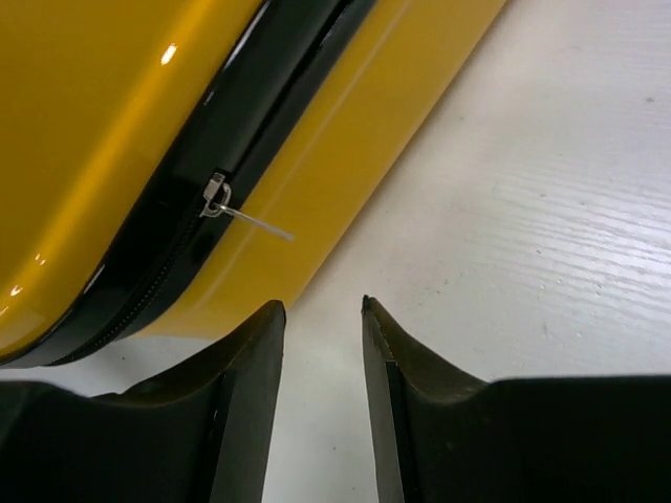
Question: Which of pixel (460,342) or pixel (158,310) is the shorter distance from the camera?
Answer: pixel (158,310)

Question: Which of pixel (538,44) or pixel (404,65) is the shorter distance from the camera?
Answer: pixel (404,65)

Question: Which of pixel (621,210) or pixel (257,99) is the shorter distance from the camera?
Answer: pixel (257,99)

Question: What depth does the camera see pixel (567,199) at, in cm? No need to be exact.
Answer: 20 centimetres

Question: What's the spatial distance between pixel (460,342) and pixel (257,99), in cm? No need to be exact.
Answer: 15 centimetres

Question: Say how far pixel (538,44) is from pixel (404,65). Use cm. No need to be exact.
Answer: 10 centimetres

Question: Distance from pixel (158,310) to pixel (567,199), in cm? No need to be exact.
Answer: 19 centimetres

